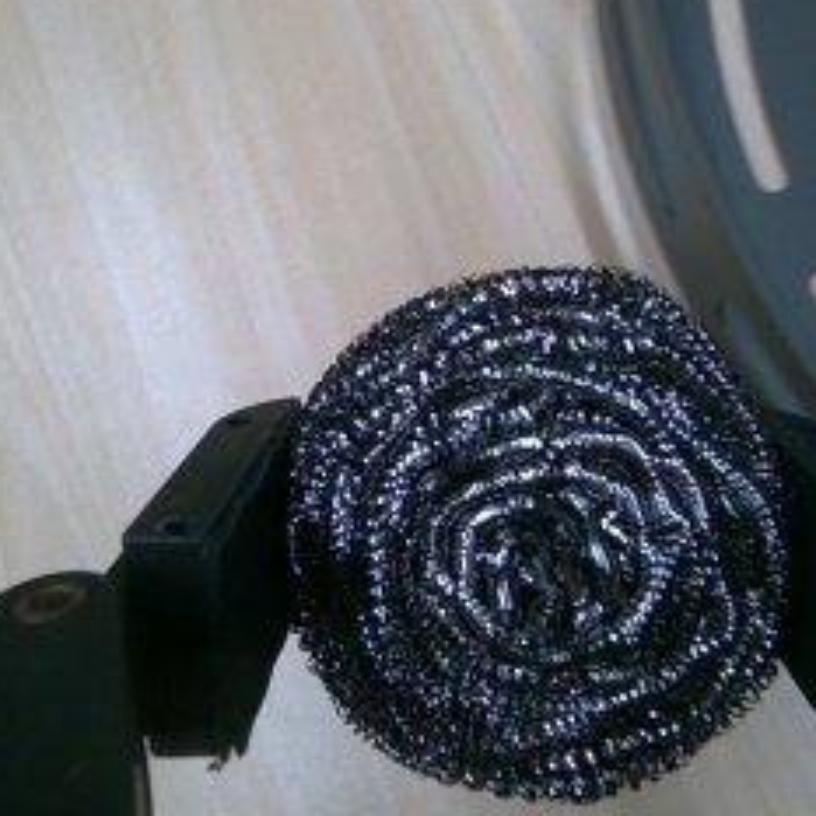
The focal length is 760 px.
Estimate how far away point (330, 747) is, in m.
0.176
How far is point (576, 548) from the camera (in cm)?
7.2
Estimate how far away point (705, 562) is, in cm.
7.3
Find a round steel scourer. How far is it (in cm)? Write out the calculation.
Location: (541, 551)
Edge pixels: (292, 535), (779, 535)
Size in the image = 779 − 292 = 487 px
Actual size ≈ 4.9 cm
Distance from the camera = focal length × actual size / size in the image = 760 × 4.9 / 487 = 7.6 cm
